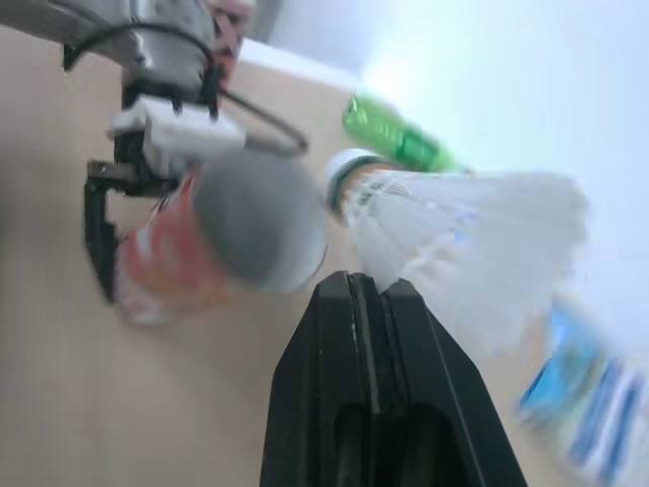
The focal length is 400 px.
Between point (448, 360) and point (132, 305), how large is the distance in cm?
22.3

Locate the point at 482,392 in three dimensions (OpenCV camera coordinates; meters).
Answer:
(0.024, 0.023, 0.061)

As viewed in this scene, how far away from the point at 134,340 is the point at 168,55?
0.182m

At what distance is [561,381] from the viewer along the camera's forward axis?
39.6cm

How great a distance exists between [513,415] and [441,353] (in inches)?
13.48

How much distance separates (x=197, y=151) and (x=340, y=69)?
30.20 inches

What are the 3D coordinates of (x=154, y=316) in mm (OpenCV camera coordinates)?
(-104, 45, 244)

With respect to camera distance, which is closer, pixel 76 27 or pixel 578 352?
pixel 76 27

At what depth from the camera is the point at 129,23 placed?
23.4 centimetres

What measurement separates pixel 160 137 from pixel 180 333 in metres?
0.132

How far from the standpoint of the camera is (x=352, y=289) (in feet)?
0.259

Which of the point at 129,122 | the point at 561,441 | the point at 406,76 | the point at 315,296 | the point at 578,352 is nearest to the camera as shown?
the point at 315,296

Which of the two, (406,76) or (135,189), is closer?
(135,189)

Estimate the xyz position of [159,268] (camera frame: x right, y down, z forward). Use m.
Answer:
(-0.082, 0.013, 0.197)

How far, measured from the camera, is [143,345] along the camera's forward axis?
0.826 ft

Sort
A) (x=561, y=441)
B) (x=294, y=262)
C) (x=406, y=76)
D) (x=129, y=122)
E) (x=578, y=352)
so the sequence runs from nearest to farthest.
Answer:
(x=294, y=262), (x=129, y=122), (x=561, y=441), (x=578, y=352), (x=406, y=76)

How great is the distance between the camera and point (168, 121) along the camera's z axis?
207mm

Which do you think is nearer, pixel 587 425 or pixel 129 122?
pixel 129 122

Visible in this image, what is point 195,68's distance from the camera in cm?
26.7

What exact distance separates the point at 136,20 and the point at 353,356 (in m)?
0.261

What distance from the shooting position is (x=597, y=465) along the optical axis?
34.1 cm

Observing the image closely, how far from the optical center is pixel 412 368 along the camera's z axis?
2.40 inches

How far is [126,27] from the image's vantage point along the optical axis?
0.235 meters
